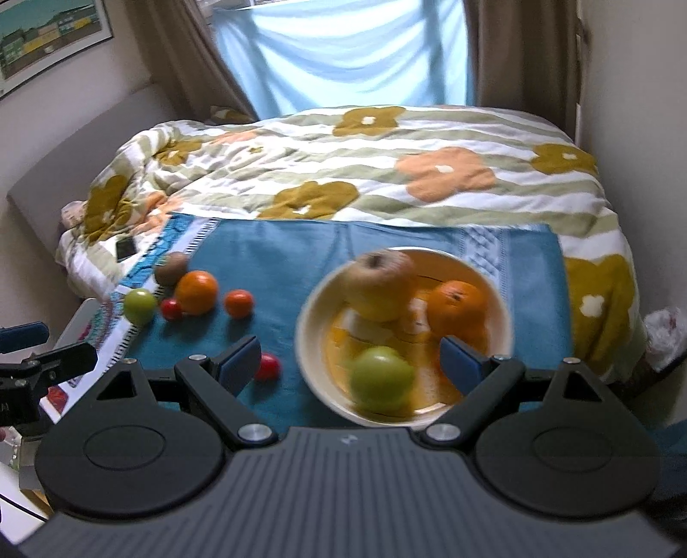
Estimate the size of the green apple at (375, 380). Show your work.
Actual size ~ 5.2 cm
Opposite edges: (349, 380), (414, 380)
Size in pixels = 414 - 349 = 65 px
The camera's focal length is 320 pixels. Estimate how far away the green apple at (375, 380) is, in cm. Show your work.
Distance = focal length * actual size / size in pixels = 320 * 5.2 / 65 = 25.6 cm
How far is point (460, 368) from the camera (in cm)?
11.4
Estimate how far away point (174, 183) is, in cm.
111.8
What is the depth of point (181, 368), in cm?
8.4
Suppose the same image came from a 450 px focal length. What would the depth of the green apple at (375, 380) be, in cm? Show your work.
Distance = focal length * actual size / size in pixels = 450 * 5.2 / 65 = 36.0 cm
